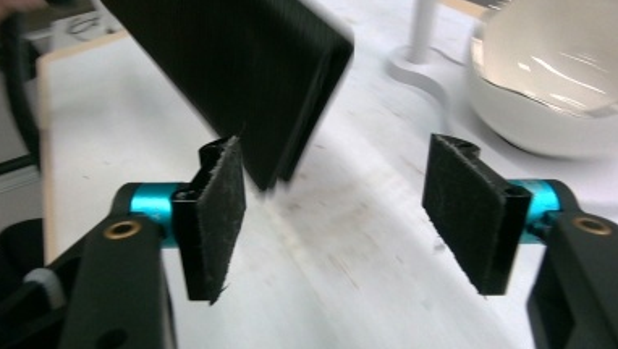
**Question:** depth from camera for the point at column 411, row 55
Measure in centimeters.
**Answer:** Roughly 35.9 centimeters.

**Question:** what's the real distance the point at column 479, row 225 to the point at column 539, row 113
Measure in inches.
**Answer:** Roughly 6.6 inches.

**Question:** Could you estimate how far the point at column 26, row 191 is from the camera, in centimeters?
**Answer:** Roughly 136.3 centimeters.

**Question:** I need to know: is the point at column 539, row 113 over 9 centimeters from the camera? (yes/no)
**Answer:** Yes.

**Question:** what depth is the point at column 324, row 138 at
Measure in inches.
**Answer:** Roughly 12.2 inches.

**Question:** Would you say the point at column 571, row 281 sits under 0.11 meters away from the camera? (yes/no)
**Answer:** Yes.

